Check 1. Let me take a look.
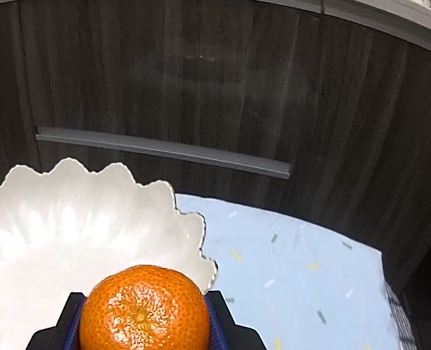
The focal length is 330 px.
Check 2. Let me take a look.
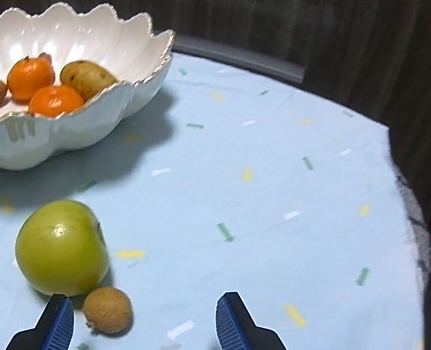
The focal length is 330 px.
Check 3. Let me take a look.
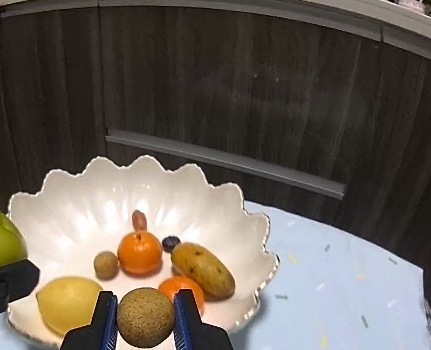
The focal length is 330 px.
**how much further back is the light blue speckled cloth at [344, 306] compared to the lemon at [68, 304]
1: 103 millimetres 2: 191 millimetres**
1: 103 millimetres

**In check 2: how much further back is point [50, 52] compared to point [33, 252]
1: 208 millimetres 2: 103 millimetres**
1: 208 millimetres

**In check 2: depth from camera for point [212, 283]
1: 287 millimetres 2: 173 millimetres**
2: 173 millimetres

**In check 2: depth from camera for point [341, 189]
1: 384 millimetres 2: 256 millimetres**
2: 256 millimetres

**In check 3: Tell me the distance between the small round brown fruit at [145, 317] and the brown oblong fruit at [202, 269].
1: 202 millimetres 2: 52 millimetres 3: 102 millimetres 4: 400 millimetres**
1: 202 millimetres

